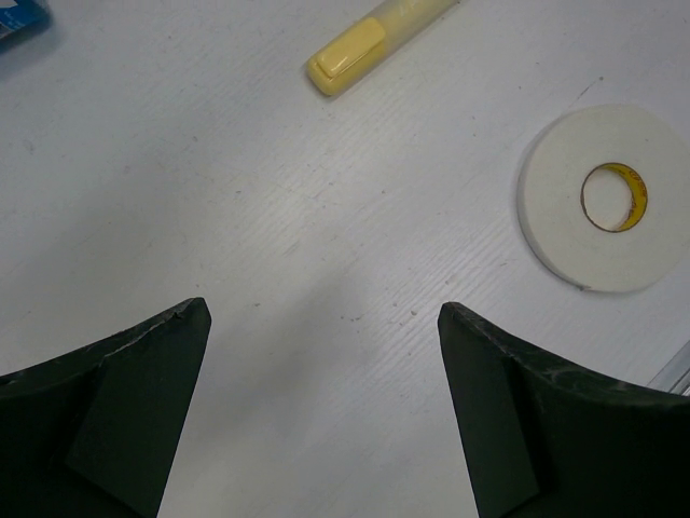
[request] how far is the hand from the white tape roll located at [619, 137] at the finger tips
[reply] 21.8 cm.
[request] By how much, and which way, is the yellow highlighter off to the side of the gripper?
[reply] Right 3.7 cm.
[request] Quick check: fingertips to the yellow highlighter, along the approach axis, how far?
[reply] 16.9 cm.
